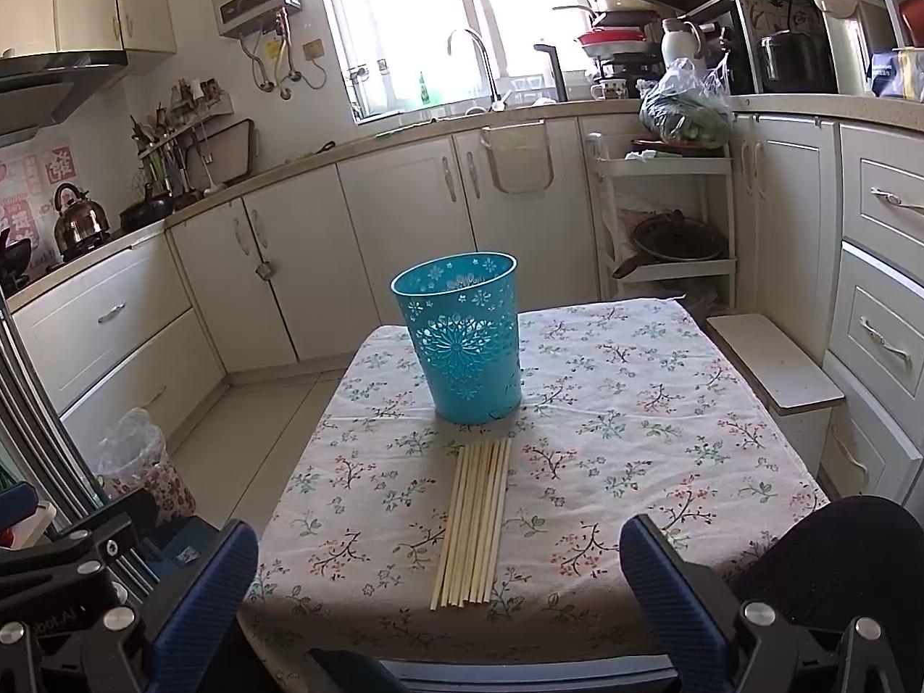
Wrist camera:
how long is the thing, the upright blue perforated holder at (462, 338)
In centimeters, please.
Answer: ~19.7 cm
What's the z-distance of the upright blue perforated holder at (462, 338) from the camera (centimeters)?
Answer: ~42.5 cm
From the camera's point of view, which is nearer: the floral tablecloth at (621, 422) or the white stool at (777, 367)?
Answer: the floral tablecloth
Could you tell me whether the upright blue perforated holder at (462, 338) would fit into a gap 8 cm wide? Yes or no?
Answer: no
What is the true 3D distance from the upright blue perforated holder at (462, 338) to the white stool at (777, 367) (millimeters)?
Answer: ~687 mm
